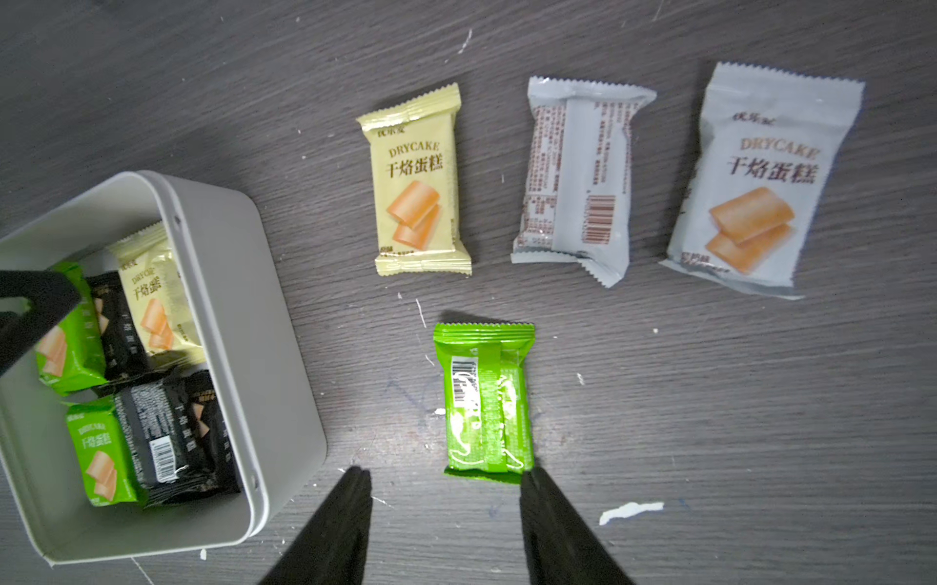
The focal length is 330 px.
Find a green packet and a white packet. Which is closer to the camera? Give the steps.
Green packet: pixel (483, 352), depth: about 17.7 cm
White packet: pixel (776, 118), depth: about 13.6 cm
Depths: 13.6 < 17.7
Closer: white packet
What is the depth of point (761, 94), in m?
0.138
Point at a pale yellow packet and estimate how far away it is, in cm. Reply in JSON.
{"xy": [408, 130], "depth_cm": 17.0}
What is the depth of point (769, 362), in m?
0.154
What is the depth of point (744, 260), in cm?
13.9
